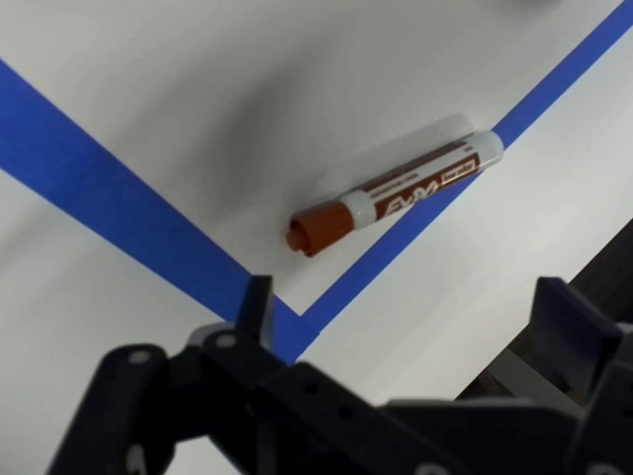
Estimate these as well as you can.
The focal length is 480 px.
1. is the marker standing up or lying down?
lying down
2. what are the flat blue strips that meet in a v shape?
strips of tape
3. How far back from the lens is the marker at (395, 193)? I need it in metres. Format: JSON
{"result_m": 0.22}
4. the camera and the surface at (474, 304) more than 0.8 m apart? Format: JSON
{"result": false}
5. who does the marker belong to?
i can't tell who owns it from a photo.
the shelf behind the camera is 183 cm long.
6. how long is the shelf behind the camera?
183 cm
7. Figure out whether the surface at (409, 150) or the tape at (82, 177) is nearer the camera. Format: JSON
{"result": "tape at (82, 177)"}
